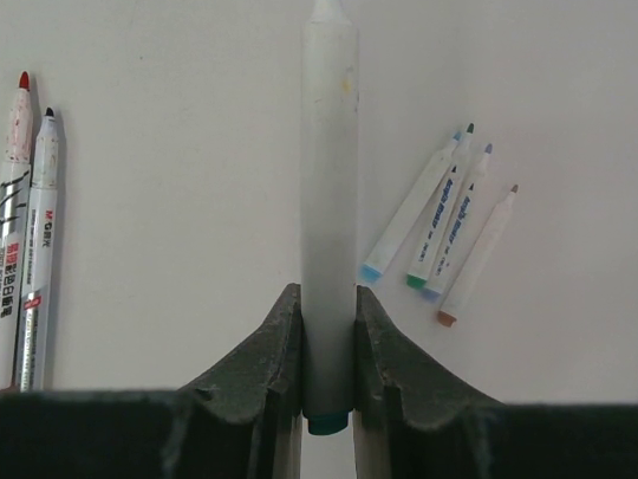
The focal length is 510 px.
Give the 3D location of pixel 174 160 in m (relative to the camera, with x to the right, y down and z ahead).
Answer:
(-0.068, -0.037, 0.240)

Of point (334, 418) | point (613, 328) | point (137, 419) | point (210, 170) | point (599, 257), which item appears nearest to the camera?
point (137, 419)

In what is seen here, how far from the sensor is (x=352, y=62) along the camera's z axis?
10.9 centimetres

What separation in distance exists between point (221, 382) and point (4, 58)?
0.615 feet

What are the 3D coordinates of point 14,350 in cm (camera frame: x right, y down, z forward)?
(-12.7, 4.6, 21.6)

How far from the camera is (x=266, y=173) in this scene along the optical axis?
0.868 ft

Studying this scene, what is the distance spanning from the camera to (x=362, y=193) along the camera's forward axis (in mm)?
296

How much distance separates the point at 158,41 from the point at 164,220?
0.265ft

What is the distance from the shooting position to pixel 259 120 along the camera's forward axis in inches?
10.18

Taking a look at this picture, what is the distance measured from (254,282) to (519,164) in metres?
0.213

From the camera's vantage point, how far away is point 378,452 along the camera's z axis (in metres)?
0.064

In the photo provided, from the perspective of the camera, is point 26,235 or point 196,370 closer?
point 26,235

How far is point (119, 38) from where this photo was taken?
222 mm

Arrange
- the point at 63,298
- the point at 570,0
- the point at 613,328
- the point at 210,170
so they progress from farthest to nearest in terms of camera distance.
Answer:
the point at 613,328 > the point at 570,0 > the point at 210,170 > the point at 63,298

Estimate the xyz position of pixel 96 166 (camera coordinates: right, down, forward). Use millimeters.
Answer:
(-97, -32, 224)

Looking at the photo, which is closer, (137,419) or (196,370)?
(137,419)

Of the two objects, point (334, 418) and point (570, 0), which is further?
point (570, 0)

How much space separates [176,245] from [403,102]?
155 millimetres

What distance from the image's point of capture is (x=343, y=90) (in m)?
0.108

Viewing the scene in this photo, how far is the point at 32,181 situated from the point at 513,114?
29.6 cm

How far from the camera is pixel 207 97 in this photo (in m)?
0.244

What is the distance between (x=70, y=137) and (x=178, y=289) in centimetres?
8.3

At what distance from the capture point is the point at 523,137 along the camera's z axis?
360 mm
